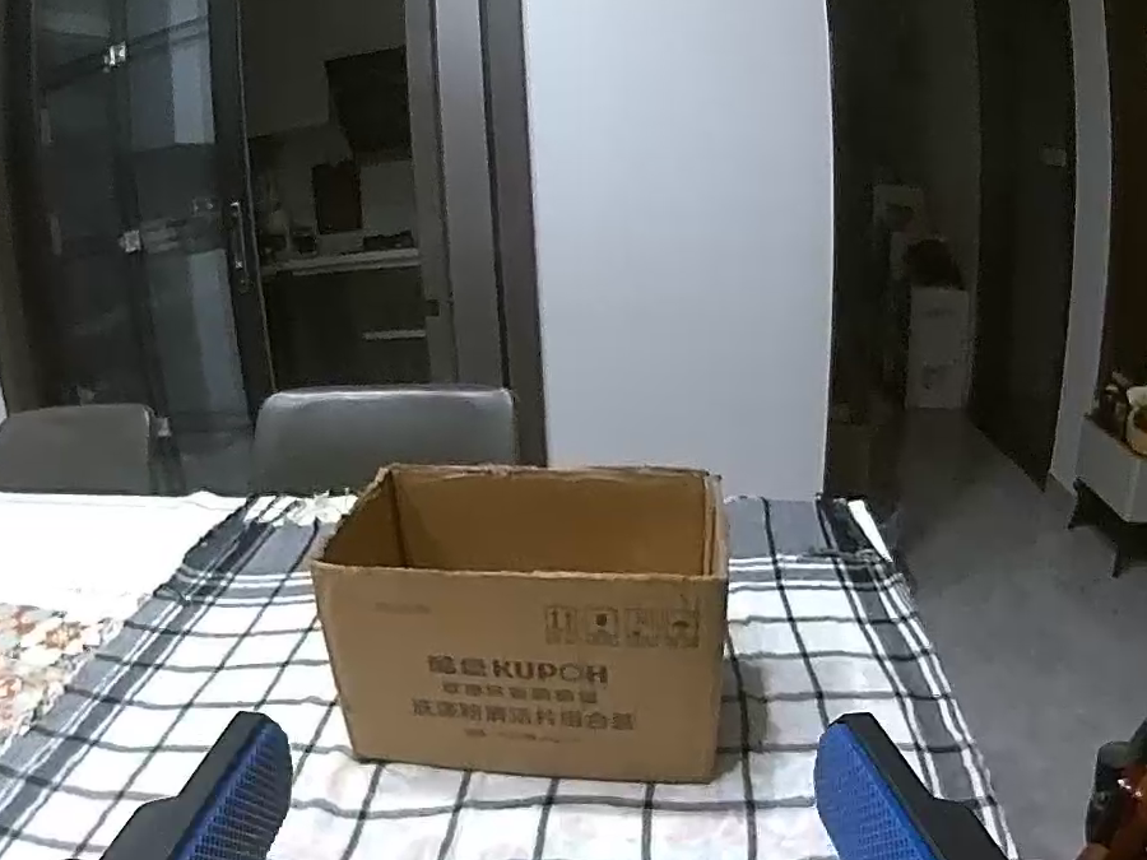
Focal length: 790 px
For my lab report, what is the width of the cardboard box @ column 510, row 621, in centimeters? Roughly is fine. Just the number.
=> 23
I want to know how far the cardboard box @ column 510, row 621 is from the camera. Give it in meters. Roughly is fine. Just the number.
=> 0.42
